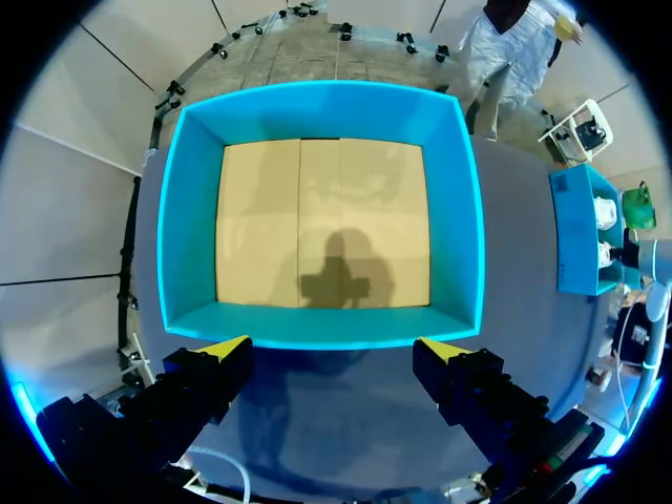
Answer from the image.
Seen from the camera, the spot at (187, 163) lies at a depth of 239 mm.
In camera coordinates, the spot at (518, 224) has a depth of 345 mm.
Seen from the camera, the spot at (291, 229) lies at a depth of 339 mm.
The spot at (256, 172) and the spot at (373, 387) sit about 424 mm from each other.
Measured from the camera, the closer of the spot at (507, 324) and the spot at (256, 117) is the spot at (256, 117).
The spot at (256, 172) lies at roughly 336 mm from the camera.
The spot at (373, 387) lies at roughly 344 mm from the camera.
